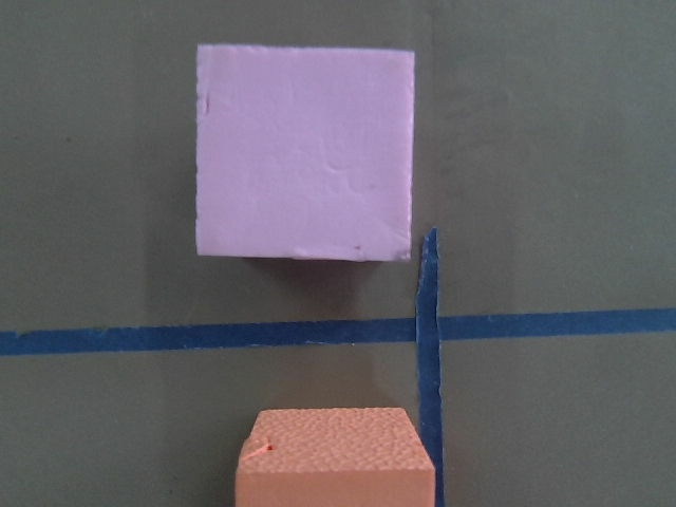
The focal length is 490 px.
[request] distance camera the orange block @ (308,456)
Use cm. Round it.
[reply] 15
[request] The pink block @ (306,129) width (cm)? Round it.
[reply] 6
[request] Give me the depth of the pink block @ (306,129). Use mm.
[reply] 141
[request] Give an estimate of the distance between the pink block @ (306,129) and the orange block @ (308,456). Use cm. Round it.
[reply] 10
